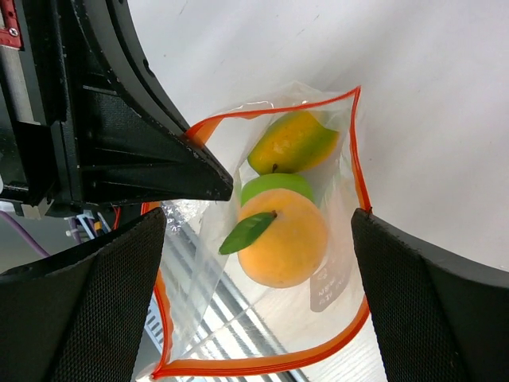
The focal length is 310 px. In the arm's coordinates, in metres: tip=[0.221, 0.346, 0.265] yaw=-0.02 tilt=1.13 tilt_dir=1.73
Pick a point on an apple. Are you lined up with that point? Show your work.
Apple: at (292, 182)
Where the gripper would land, going straight down: (304, 239)
Error right in the image: about -0.022 m
Error up in the image: about 0.059 m
Image right, in the arm's axes = (cos(yaw), sin(yaw)) = (cos(-0.02), sin(-0.02)) = (1.000, -0.020)
Image up, in the arm's axes = (-sin(yaw), cos(yaw)) = (0.020, 1.000)
Move = error right * image right + error up * image up = -0.022 * (1.000, -0.020) + 0.059 * (0.020, 1.000) = (-0.021, 0.059) m
Target = tip + move = (0.221, 0.346) + (-0.021, 0.059) = (0.200, 0.405) m
Distance to move = sqrt((-0.021)^2 + 0.059^2) = 0.063 m
Lined up (within 0.02 m)? 0.063 >= 0.02, so no
